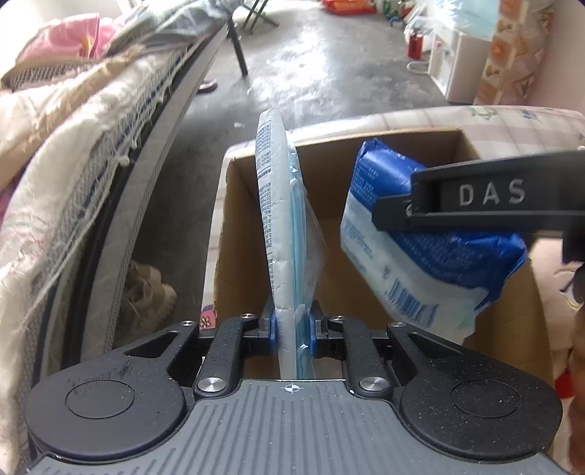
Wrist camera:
How far does the camera sit from pixel (298, 445)?
A. 9.1 cm
B. 4.2 cm
C. 2.8 cm
D. 6.1 cm
Answer: B
am i right that pixel (472, 158) is further from camera than pixel (97, 271)
A. Yes
B. No
Answer: B
Depth of pixel (400, 366) from the viewer?
A. 7.6 cm
B. 4.8 cm
C. 12.0 cm
D. 3.0 cm
Answer: A
Give me the range from the camera to pixel (437, 272).
A. 7.2 cm
B. 13.0 cm
C. 23.5 cm
Answer: B
How do pixel (314, 39) and pixel (156, 37) compare, which is closer to the camera?
A. pixel (156, 37)
B. pixel (314, 39)
Answer: A
What distance is there between pixel (437, 272) and pixel (314, 39)?
A. 175.5 cm
B. 361.5 cm
Answer: A
